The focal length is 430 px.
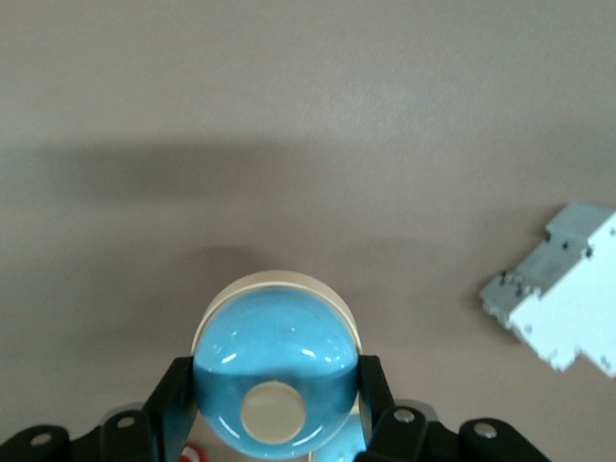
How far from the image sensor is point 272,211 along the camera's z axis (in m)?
0.230

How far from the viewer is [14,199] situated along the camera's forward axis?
0.222m

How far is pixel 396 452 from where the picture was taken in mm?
96

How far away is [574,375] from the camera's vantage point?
0.257 metres

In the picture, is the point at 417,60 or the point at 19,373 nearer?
the point at 417,60

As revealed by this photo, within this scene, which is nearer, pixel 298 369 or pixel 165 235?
pixel 298 369

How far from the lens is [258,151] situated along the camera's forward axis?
0.732 feet

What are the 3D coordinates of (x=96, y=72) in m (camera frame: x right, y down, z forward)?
(-0.107, -0.080, 0.211)

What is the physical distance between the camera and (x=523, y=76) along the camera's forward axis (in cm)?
22.1

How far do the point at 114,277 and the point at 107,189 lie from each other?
1.91 inches

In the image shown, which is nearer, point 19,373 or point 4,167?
point 4,167

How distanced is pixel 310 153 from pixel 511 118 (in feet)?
0.356

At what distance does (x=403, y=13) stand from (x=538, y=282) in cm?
15.3

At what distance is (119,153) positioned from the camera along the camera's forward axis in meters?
0.220

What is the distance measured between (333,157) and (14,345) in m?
0.206

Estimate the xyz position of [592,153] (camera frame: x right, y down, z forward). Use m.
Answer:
(0.155, -0.042, 0.231)

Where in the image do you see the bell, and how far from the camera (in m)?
[275, 373], 0.133 m

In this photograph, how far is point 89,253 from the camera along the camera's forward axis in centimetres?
22.9

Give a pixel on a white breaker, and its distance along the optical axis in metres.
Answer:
(582, 297), 0.210 metres
